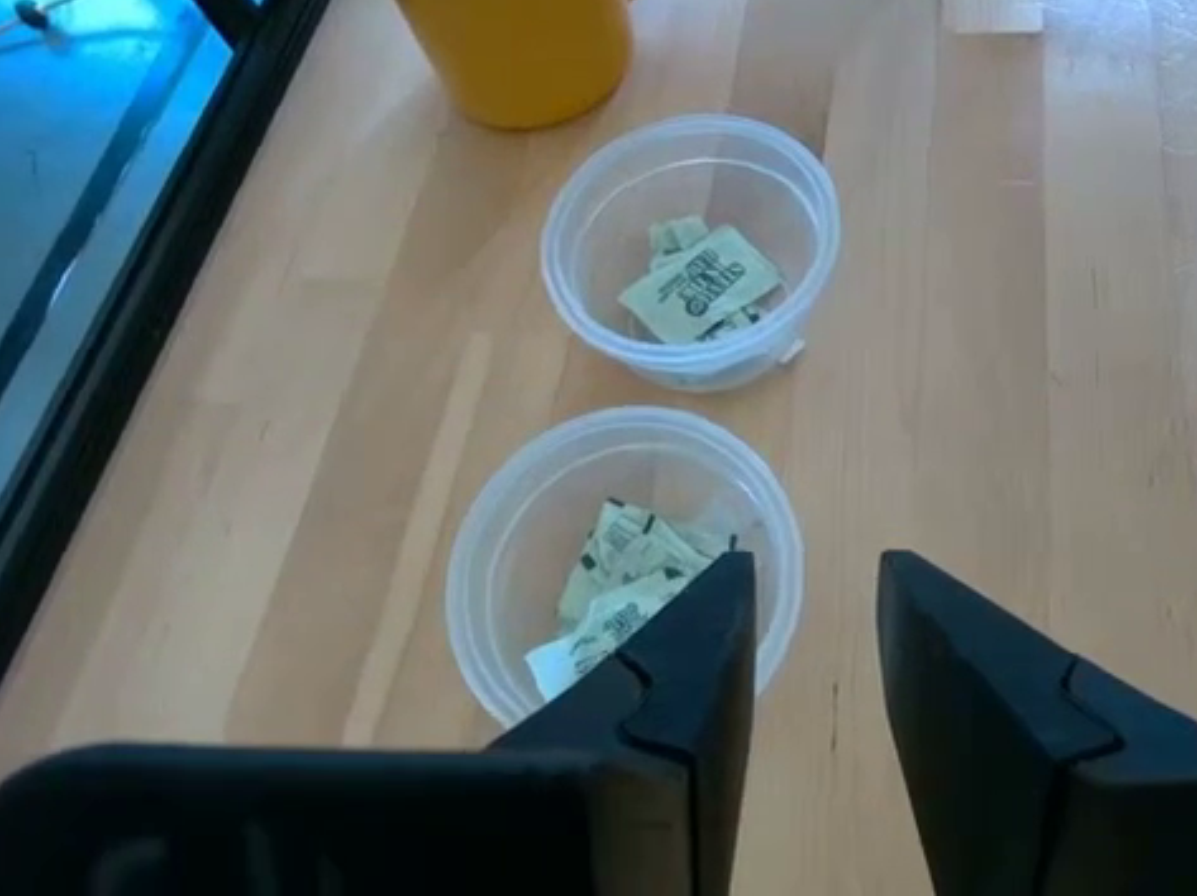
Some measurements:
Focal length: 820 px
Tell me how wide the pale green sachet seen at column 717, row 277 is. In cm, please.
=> Probably around 3.4 cm.
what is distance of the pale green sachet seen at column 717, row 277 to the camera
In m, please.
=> Somewhere near 0.326 m.
